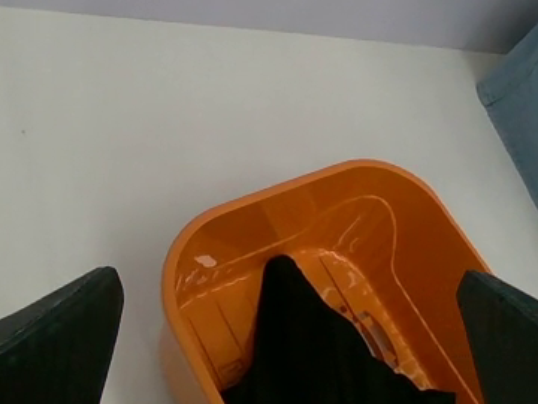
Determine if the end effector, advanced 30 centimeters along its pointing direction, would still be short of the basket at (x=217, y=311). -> no
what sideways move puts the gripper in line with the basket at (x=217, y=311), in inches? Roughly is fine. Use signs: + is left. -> 3
